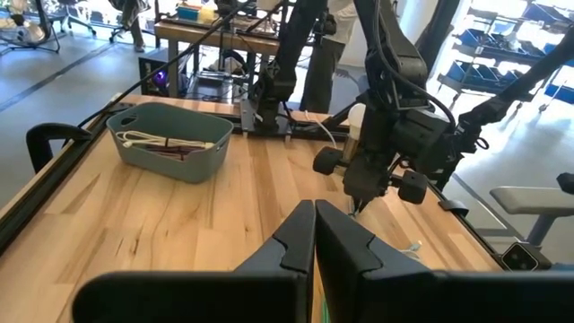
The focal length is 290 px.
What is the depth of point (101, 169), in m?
0.52
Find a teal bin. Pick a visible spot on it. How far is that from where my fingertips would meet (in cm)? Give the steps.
Where the fingertips would meet: at (315, 215), depth ≈ 11.0 cm
Teal bin: at (158, 119), depth ≈ 60.8 cm
Forward = object depth − fingertip depth = 60.8 − 11.0 = 49.8 cm
Right of the fingertips ≈ -28.4 cm
Down from the fingertips ≈ -11.2 cm
Distance = √(forward² + right² + down²) = √(49.8² + (-28.4)² + (-11.2)²) = 58.4 cm
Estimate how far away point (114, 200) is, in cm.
46.0
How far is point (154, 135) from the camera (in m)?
0.61
